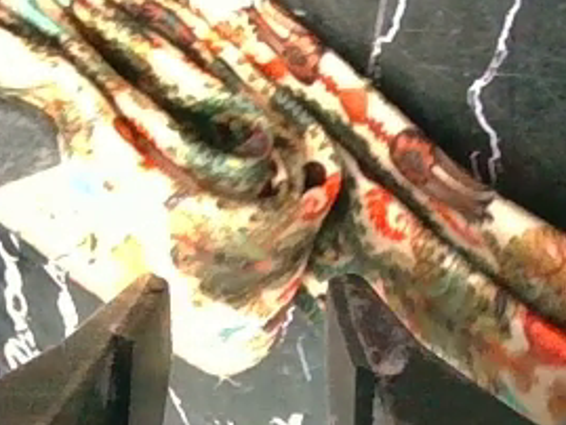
Q1. Range to the spot at x=487, y=419 (metres)? Roughly is fine. Format: JSON
A1. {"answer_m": 0.09}

Q2. distance camera the spot at x=192, y=320
[metres] Roughly is fine. Format: JSON
A2. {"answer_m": 0.16}

Q3. What depth does the camera see the spot at x=487, y=112 at (metres)? Roughly is fine. Format: JSON
A3. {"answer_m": 0.13}

Q4. How far is the spot at x=192, y=320 from the spot at x=487, y=419 (metres)? Roughly is fine. Format: JSON
A4. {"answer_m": 0.08}

Q5. What's the distance from my viewpoint to the spot at x=295, y=24 (metres)? Roughly is fine. Format: JSON
A5. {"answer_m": 0.15}

Q6. The spot at x=156, y=200 closer than 0.2m to the lens? Format: JSON
A6. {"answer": true}

Q7. Is the spot at x=329, y=45 in excess of 0.097m from the lens? Format: JSON
A7. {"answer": true}

Q8. Where along the depth axis is the spot at x=169, y=188, counting from the camera (metres)? Roughly is fine. Format: JSON
A8. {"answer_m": 0.14}

